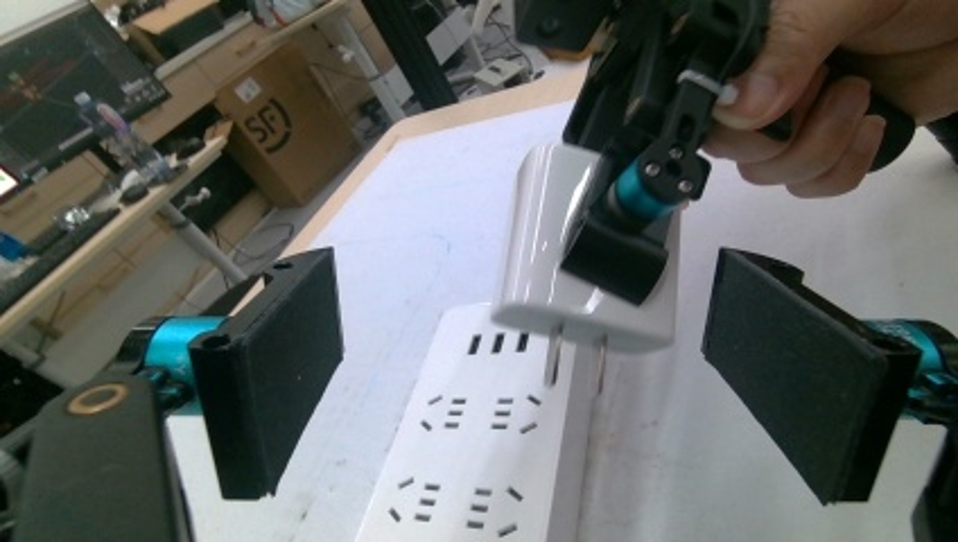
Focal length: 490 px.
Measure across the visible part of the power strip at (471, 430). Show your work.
Actual span ≈ 9.0 cm
Edges: (403, 420), (586, 447)
Span in the image = √((586 - 403)² + (447 - 420)²) = 185 px
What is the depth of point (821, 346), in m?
0.072
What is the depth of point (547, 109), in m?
0.505
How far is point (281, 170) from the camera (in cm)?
247.9
